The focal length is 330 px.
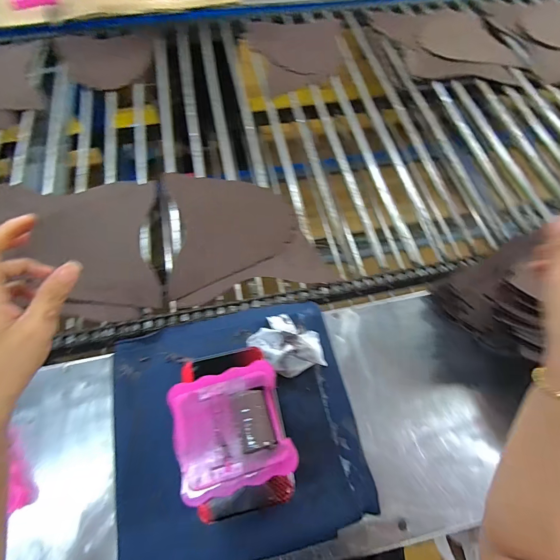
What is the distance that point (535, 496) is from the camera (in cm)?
28.8

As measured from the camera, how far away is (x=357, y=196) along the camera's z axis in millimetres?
625

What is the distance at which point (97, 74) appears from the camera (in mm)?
757

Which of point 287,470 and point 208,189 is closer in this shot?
point 287,470

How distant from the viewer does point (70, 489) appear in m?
0.404

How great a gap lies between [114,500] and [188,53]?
91.7cm

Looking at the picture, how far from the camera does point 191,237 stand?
1.925 ft

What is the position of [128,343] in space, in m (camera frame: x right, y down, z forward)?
(-0.219, 0.091, 0.472)

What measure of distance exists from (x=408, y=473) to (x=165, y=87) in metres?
0.881

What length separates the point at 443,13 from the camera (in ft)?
2.944

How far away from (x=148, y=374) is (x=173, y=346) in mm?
49

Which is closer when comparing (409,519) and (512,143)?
(409,519)

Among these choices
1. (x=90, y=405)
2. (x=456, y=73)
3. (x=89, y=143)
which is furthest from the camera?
(x=456, y=73)

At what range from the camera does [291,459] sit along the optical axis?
307 millimetres

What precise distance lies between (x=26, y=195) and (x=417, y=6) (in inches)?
43.04

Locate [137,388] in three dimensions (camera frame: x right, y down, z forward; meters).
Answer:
(-0.197, 0.150, 0.449)

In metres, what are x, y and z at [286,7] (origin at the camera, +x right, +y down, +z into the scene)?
(0.018, -0.757, 0.903)

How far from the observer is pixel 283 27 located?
2.839 feet

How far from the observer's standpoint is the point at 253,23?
85.8 centimetres

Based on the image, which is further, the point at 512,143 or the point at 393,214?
the point at 512,143

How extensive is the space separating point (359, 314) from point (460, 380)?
0.168 meters

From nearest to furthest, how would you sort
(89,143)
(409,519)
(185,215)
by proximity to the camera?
(409,519) < (185,215) < (89,143)

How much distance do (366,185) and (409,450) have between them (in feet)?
1.633
